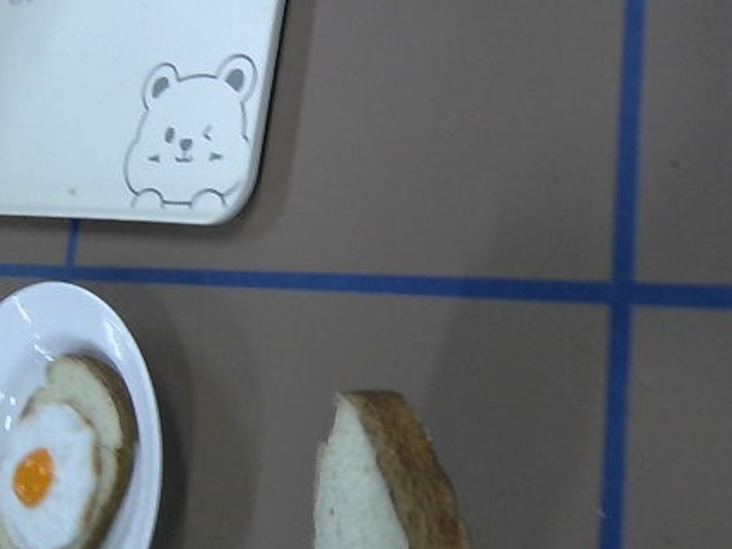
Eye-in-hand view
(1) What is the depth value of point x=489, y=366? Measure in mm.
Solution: Roughly 374 mm.
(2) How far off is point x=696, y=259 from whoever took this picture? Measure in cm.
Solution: Roughly 33.0 cm.
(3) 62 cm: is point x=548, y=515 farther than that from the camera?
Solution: No.
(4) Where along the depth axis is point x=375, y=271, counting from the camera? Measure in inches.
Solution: Roughly 16.5 in.
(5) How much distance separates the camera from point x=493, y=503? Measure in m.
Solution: Roughly 0.361 m.
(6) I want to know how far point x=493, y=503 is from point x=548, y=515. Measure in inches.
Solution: Roughly 1.0 in.
